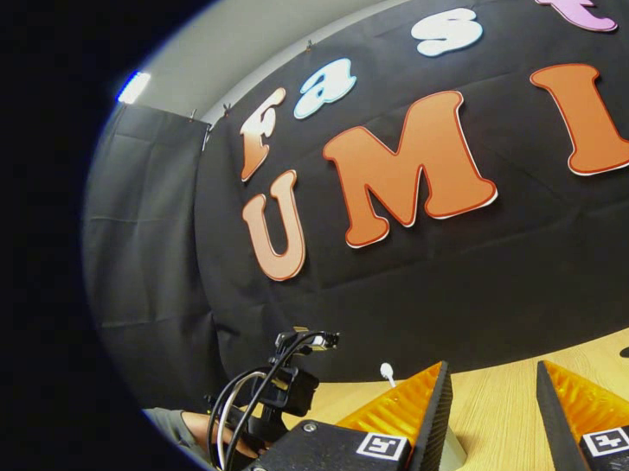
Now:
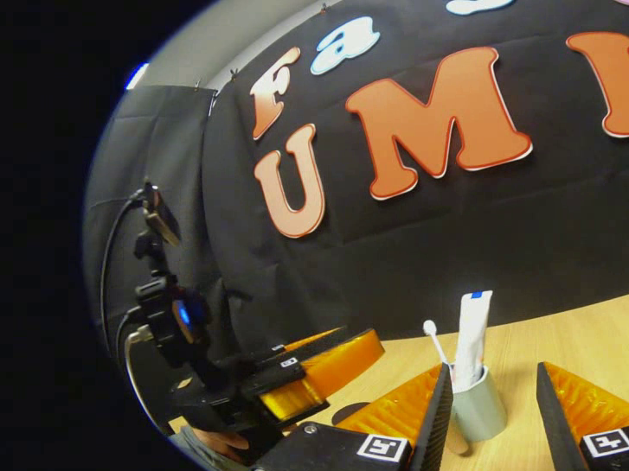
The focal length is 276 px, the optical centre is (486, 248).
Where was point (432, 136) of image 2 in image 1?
[401, 185]
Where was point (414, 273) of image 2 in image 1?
[391, 319]
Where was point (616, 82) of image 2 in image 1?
[580, 117]
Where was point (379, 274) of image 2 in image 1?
[357, 319]
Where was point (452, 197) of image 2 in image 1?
[423, 245]
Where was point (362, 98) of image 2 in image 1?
[337, 146]
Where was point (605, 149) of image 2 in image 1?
[572, 188]
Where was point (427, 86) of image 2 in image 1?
[397, 134]
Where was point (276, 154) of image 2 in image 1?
[261, 197]
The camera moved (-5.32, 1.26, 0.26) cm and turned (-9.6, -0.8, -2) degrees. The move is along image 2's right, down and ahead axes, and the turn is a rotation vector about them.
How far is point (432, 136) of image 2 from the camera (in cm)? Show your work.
In image 1: (401, 185)
Lens distortion: too large to triangulate
Estimated depth ≈ 52.1 cm
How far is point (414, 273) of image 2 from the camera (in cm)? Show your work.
In image 1: (391, 319)
Lens distortion: too large to triangulate
Estimated depth ≈ 62.4 cm
